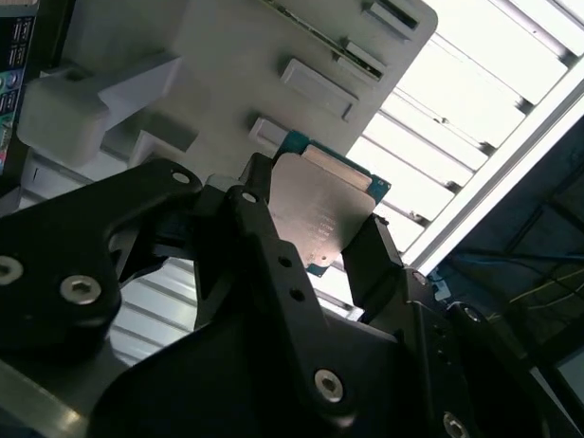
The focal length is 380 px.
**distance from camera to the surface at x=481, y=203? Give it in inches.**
approx. 12.7 in

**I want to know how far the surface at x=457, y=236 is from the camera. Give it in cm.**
approx. 34.1 cm

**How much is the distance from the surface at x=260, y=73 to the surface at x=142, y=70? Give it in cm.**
approx. 8.8 cm

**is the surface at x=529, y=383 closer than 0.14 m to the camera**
yes

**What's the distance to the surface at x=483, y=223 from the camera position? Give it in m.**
approx. 1.243 m

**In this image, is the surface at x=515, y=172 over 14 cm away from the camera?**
yes

